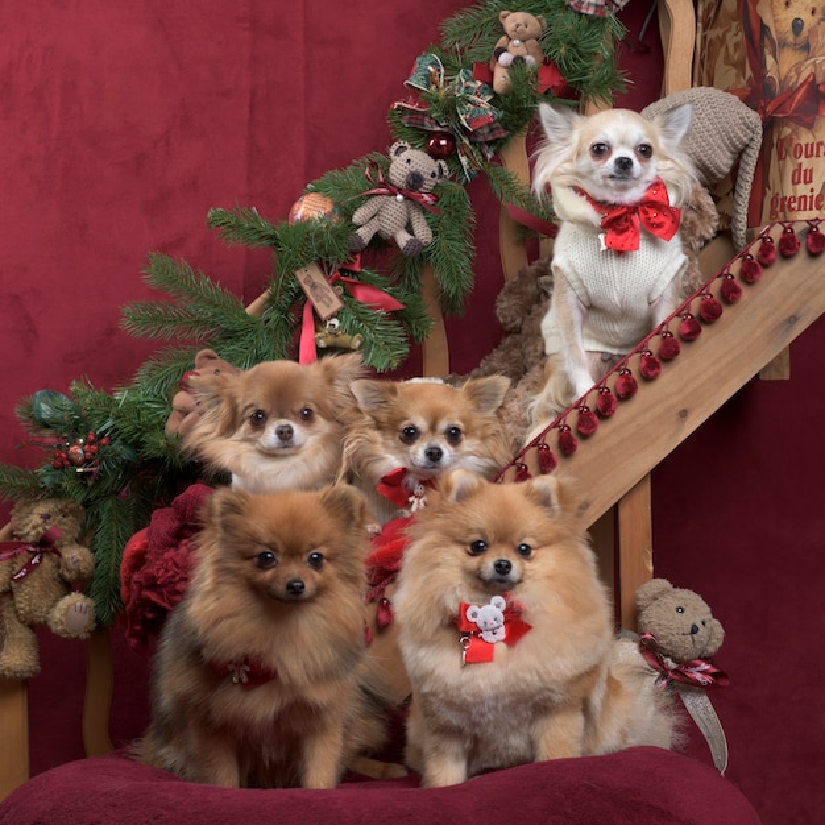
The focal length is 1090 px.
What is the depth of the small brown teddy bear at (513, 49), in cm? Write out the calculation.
Edge pixels: (508, 10), (504, 94)
Real span ≈ 20.6 cm
Span in pixels = sqrt((508 - 504)^2 + (94 - 10)^2) = 84 px
Distance from the camera = focal length * real span / span in pixels = 1090 * 20.6 / 84 = 267.3 cm
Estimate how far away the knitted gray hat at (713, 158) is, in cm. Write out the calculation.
Edge pixels: (648, 105), (744, 246)
Real span ≈ 41.0 cm
Span in pixels = sqrt((744 - 648)^2 + (246 - 105)^2) = 171 px
Distance from the camera = focal length * real span / span in pixels = 1090 * 41.0 / 171 = 261.3 cm
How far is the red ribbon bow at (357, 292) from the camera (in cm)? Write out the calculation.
Edge pixels: (299, 361), (400, 302)
Real span ≈ 28.0 cm
Span in pixels = sqrt((400 - 299)^2 + (361 - 302)^2) = 117 px
Distance from the camera = focal length * real span / span in pixels = 1090 * 28.0 / 117 = 260.9 cm
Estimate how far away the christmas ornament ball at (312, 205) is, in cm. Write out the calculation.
Edge pixels: (288, 215), (337, 212)
Real span ≈ 11.9 cm
Span in pixels = sqrt((337 - 288)^2 + (215 - 212)^2) = 49 px
Distance from the camera = focal length * real span / span in pixels = 1090 * 11.9 / 49 = 264.7 cm
